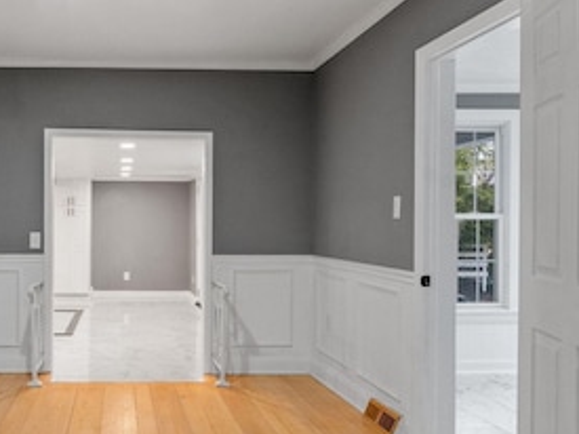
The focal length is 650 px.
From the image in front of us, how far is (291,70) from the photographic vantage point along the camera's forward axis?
18.4 ft

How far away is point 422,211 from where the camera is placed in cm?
384

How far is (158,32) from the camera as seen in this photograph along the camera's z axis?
4.43 metres

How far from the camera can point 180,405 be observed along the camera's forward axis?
14.4ft

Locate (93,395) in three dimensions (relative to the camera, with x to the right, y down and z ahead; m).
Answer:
(-1.40, 1.28, 4.51)

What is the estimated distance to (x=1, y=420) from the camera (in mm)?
3800

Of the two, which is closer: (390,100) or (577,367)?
(577,367)

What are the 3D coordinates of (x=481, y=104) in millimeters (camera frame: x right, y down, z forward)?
(1588, -983, 6207)

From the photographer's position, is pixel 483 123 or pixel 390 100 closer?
pixel 390 100

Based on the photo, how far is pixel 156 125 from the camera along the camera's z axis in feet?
17.4

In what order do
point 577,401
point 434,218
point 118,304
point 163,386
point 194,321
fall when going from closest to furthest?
point 577,401 → point 434,218 → point 163,386 → point 194,321 → point 118,304

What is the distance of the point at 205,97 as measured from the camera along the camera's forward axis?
214 inches

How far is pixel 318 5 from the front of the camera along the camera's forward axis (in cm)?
414

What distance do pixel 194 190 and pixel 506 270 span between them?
24.8 feet

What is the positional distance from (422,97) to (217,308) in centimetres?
241

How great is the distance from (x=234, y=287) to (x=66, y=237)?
6925 mm

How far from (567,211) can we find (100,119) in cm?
379

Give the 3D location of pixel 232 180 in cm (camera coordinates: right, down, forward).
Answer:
(-50, -31, 549)

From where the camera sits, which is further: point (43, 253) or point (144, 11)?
point (43, 253)

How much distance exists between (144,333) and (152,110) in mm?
3199

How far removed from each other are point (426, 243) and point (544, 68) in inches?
57.1

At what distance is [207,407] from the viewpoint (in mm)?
4391

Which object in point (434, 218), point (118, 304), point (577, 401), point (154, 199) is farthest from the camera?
point (154, 199)
